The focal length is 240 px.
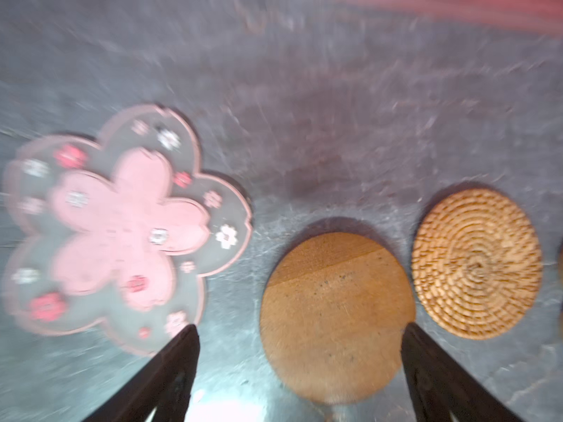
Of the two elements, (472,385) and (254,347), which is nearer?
(472,385)

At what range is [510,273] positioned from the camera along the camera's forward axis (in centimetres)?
17.0

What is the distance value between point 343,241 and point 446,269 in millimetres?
83

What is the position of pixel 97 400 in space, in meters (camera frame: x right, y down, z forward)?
(-0.114, 0.110, 0.157)

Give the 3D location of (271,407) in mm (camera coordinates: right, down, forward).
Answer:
(-6, 125, 164)

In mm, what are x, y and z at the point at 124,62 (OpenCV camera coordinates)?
(-104, -92, 163)

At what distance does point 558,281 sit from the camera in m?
0.179

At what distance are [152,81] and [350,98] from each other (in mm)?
139

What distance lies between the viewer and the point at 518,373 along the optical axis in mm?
175

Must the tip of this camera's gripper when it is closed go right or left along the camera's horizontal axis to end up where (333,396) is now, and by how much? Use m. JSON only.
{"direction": "right", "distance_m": 0.028}

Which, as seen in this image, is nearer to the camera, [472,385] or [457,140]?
[472,385]

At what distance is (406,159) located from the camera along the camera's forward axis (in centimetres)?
17.3

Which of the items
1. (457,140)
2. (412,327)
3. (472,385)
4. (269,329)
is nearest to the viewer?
(472,385)

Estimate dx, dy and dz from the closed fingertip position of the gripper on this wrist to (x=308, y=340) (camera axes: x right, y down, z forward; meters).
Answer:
(0.011, 0.030, 0.059)

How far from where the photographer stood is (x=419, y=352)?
8.1cm

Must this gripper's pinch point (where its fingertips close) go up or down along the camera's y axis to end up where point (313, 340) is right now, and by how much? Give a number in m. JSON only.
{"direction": "down", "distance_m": 0.030}

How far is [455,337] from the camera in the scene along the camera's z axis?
6.80 inches

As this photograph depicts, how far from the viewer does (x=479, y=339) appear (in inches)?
6.67

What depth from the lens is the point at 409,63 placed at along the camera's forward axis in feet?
0.575

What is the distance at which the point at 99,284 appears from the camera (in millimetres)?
157

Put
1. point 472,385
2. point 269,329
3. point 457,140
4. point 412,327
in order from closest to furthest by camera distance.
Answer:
point 472,385 → point 412,327 → point 269,329 → point 457,140

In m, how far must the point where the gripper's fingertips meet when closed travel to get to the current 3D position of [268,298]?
0.060

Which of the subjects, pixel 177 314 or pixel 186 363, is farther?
pixel 177 314

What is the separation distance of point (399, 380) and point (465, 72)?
0.228 meters

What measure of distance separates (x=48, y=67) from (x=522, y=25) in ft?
1.174

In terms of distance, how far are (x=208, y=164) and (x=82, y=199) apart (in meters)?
0.079

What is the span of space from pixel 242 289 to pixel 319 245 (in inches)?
2.34
